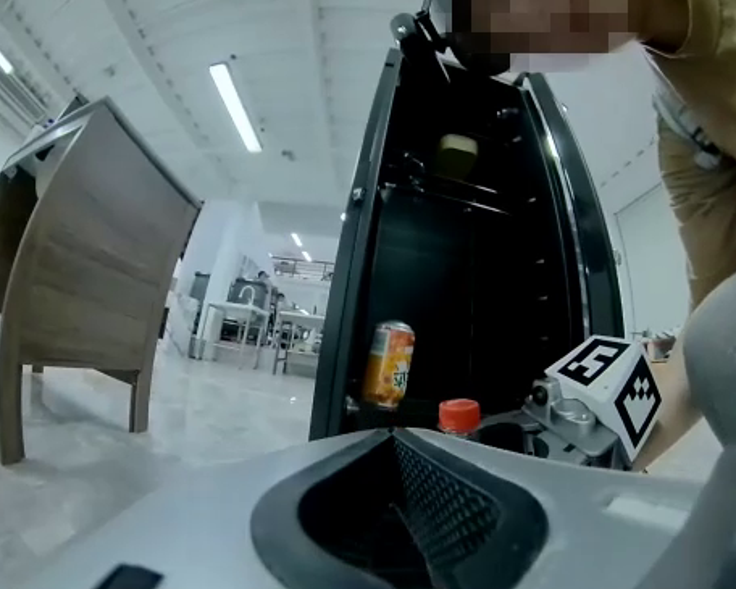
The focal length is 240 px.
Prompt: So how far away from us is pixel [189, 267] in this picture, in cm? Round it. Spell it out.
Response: Three hundred eighty-nine centimetres.

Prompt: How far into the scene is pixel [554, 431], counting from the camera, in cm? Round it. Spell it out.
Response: Fourteen centimetres.

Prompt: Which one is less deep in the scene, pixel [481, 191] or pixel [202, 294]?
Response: Pixel [481, 191].

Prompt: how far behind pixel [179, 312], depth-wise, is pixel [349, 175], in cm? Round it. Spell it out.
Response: Fifty-nine centimetres.

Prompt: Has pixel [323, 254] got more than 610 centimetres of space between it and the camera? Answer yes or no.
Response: No.

